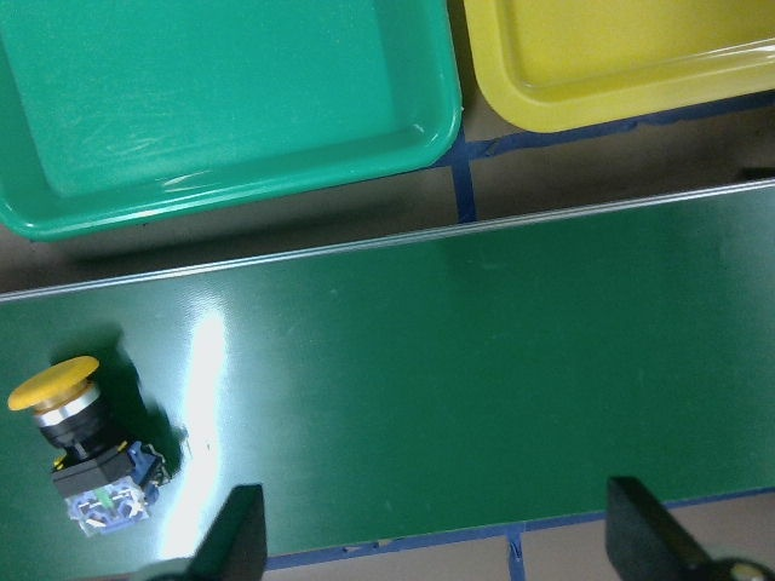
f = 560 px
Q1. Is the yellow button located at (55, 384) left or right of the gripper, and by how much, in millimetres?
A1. Left by 158 mm.

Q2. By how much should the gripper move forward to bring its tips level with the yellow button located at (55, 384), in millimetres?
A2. About 85 mm.

